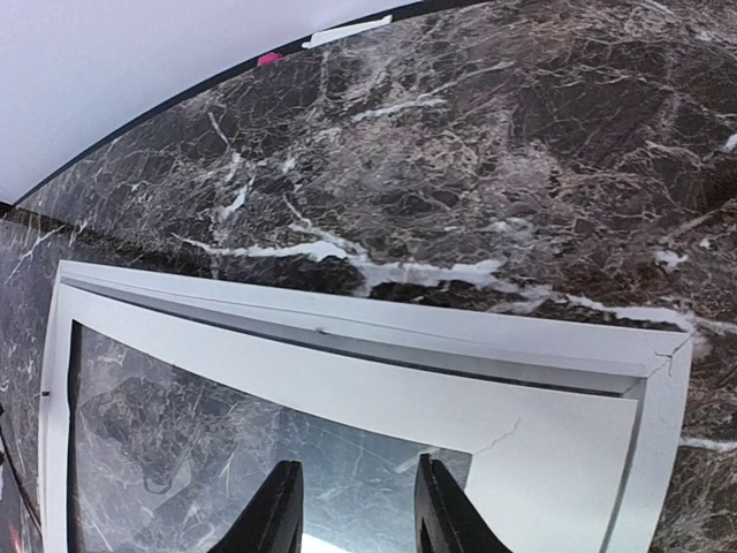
Prompt: Which way is the pane at (175, 449), left or right of the gripper jaws?
Response: left

Prompt: Along the tool's pointing axis, how far past the tip is the pane at (175, 449)?
Response: approximately 7.4cm

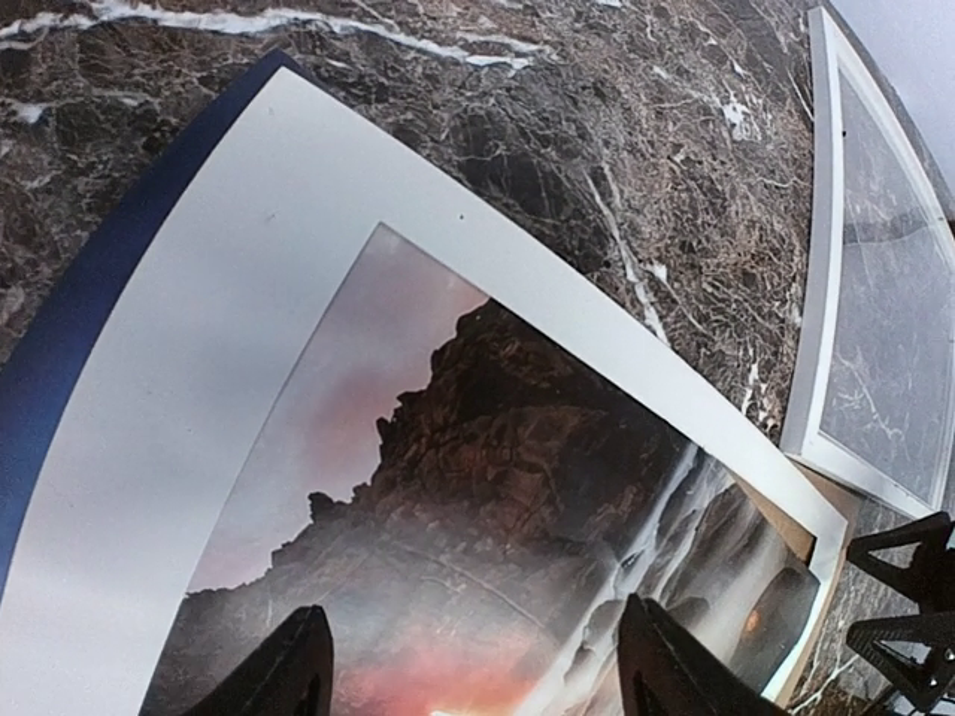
Prompt: Which way is the pane at (887, 409), left or right of the gripper jaws?
Response: right

Prompt: Along the tool's pointing axis, how far past the tip is the pane at (887, 409)?
Response: approximately 20.6cm

